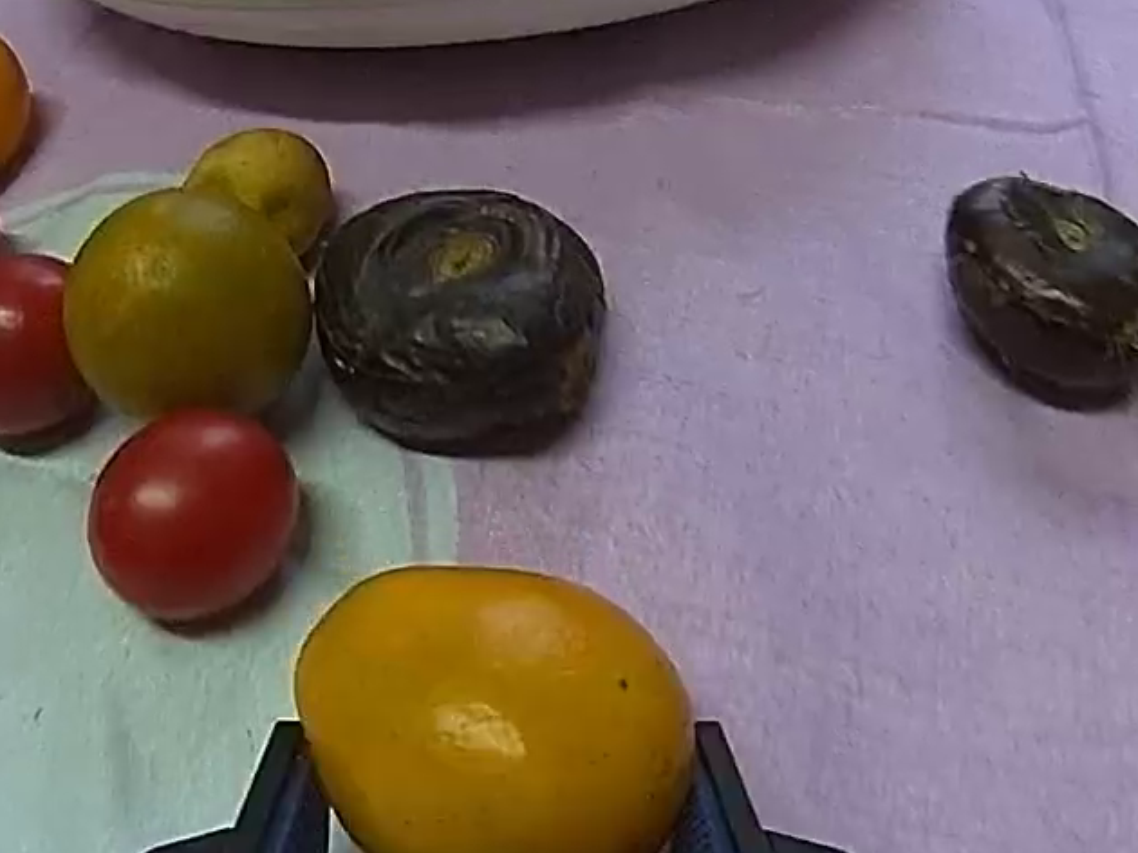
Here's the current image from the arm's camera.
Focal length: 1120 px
<question>Suppose someone stood far beyond both objects, looking straight back toward the camera. Which would be farther from them, the yellow-orange fruit located at (497, 743) or the greenish fruit located at (185, 304)?</question>
<answer>The yellow-orange fruit</answer>
<question>Tap the red tomato located at (194, 512) on its right side, camera view. Does the red tomato located at (194, 512) end up closer or farther, relative to the dark wrinkled fruit located at (461, 322)?</question>
<answer>Farther</answer>
<question>From the camera's view, which of left or right makes the statement 'the greenish fruit located at (185, 304) lies to the ___ of the dark wrinkled fruit located at (461, 322)' true?</question>
<answer>Left</answer>
<question>If the items were listed from top to bottom as they appear in the image, would the yellow-orange fruit located at (497, 743) come before the red tomato located at (194, 512)?</question>
<answer>No</answer>
<question>Once the photo is flipped top to bottom, which side of the frame holds the red tomato located at (194, 512), right or left?</question>
<answer>Left</answer>
